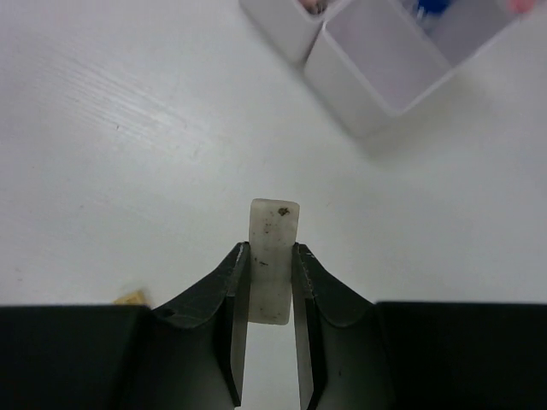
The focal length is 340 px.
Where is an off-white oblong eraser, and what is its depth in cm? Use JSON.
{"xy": [274, 218], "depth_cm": 13.7}
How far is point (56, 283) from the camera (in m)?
0.27
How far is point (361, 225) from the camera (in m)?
0.32
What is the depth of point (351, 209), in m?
0.32
